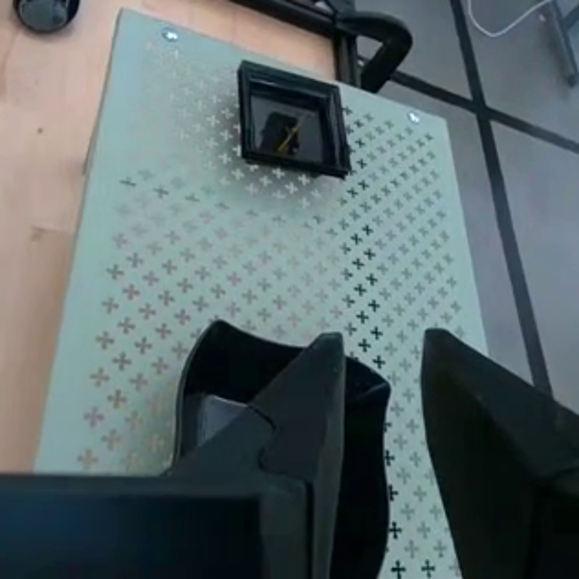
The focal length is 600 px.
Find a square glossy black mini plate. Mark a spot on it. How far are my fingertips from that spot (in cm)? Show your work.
Where the fingertips would meet: pixel (376, 355), depth ≈ 10.9 cm
Square glossy black mini plate: pixel (290, 105), depth ≈ 34.5 cm
Ahead = object depth - fingertip depth = 34.5 - 10.9 = 23.6 cm
Right of the fingertips ≈ -2.7 cm
Down from the fingertips ≈ -10.5 cm
Distance = sqrt(ahead^2 + right^2 + down^2) = sqrt(23.6^2 + (-2.7)^2 + (-10.5)^2) = 26.0 cm
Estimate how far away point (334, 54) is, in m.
0.652
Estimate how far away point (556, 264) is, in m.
2.066
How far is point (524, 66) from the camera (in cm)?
261.5
